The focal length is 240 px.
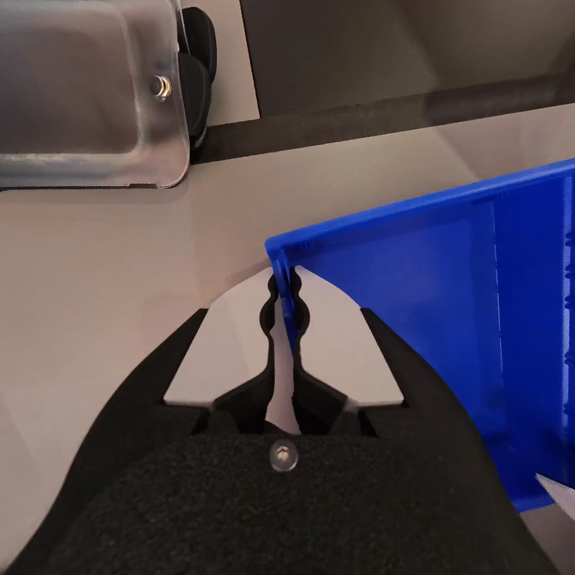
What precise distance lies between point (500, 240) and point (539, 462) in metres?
0.21

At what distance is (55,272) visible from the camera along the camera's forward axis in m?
0.20

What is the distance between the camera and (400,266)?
21.4 centimetres

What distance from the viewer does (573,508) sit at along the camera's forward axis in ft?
0.59

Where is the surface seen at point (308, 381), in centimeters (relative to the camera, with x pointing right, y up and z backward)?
(0.6, -2.7, -6.8)

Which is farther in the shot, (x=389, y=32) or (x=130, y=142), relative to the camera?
(x=389, y=32)

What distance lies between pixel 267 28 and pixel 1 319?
0.31 m

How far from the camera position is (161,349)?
3.04 inches

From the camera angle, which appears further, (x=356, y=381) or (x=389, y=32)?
(x=389, y=32)

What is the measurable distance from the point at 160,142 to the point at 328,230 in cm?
12.9

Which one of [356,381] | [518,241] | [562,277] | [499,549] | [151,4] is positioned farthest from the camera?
[518,241]

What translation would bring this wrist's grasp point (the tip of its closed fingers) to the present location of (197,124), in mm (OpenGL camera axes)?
(-55, 92, -8)

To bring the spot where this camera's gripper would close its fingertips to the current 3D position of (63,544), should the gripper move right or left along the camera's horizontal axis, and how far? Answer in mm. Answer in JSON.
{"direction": "left", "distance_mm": 34}

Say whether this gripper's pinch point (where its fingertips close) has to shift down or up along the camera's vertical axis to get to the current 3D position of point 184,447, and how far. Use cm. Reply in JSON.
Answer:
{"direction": "down", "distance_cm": 4.3}

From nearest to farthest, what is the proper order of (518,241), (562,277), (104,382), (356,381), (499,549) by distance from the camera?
(499,549) < (356,381) < (562,277) < (518,241) < (104,382)

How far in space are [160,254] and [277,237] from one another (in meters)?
0.14

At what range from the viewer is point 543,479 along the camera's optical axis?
7.78 inches

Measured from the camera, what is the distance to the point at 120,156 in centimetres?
15.7

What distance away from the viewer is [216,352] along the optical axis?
76 millimetres

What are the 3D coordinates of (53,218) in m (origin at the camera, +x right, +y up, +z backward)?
(-0.183, 0.054, -0.188)

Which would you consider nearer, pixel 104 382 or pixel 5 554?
pixel 104 382

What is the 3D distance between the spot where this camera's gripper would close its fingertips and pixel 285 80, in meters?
0.15

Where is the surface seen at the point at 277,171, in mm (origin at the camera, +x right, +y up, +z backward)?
(-8, 93, -193)

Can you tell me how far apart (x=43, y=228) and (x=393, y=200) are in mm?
282

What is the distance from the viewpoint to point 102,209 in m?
0.19

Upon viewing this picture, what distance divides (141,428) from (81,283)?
0.20 metres

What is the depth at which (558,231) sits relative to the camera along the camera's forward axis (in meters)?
0.17
